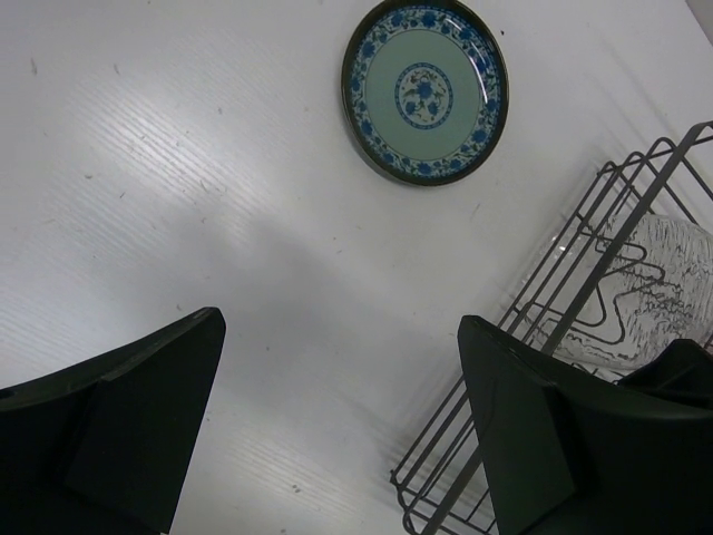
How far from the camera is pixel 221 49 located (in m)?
0.314

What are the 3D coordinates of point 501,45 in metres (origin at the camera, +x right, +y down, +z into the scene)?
(0.129, -0.201, 0.385)

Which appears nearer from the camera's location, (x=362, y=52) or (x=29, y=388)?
(x=29, y=388)

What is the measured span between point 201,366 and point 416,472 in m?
0.340

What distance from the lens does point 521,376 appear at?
0.092 metres

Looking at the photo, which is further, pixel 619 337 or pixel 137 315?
pixel 619 337

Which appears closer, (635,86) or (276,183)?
(276,183)

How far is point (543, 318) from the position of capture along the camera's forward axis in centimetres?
43.7

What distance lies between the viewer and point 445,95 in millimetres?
370

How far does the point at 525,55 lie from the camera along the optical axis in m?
0.394

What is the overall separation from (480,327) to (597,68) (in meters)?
0.414

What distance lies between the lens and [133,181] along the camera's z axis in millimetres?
308

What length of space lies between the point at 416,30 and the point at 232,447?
0.373 meters

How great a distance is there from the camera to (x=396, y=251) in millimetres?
380

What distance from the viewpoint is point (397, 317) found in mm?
389

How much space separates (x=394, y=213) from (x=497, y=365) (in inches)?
10.84

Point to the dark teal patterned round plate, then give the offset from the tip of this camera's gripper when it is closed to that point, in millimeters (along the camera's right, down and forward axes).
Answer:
(423,89), offset (62, -168, 215)

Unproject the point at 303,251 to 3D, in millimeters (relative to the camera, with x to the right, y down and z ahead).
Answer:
(-43, -16, 354)
